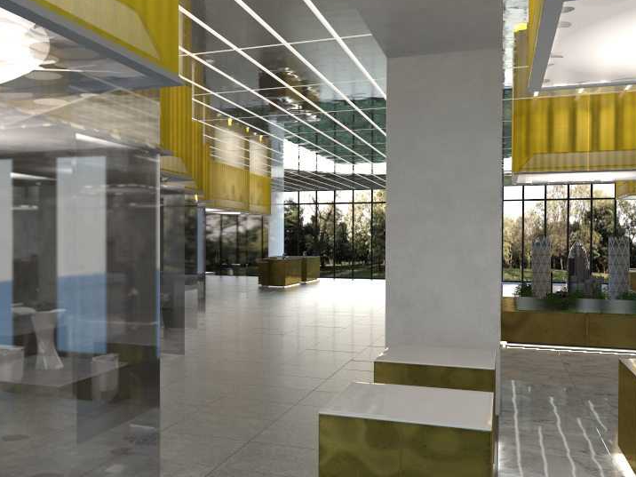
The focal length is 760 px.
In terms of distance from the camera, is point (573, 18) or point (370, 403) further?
point (370, 403)

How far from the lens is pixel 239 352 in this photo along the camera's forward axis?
1728 cm

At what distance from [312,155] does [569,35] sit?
80.7 ft

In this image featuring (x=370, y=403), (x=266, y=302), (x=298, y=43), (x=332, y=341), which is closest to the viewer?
(x=370, y=403)

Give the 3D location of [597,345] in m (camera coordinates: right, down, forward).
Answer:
(6.27, 2.49, 19.61)

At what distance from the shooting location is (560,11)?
577cm

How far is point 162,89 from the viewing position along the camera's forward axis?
11260 millimetres

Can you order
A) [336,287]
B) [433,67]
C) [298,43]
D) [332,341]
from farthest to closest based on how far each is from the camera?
[336,287] → [332,341] → [298,43] → [433,67]

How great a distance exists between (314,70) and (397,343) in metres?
6.10

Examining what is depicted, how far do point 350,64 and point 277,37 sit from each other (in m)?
2.50

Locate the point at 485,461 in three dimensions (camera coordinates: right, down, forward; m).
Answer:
(1.20, 1.67, 6.09)

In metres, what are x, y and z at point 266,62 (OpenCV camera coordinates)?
(-0.98, -3.32, 14.53)

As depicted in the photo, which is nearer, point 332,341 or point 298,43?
point 298,43

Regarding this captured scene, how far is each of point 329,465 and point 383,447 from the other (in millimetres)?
468

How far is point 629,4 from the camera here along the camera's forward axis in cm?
578

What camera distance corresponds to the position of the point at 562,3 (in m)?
5.55

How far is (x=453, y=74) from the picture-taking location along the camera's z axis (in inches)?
478

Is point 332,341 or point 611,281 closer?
point 332,341

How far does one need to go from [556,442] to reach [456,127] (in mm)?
4630

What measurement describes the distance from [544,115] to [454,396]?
1357cm

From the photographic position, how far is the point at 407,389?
7516mm

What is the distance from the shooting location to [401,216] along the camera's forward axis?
12.3 meters

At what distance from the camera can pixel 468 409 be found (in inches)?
266
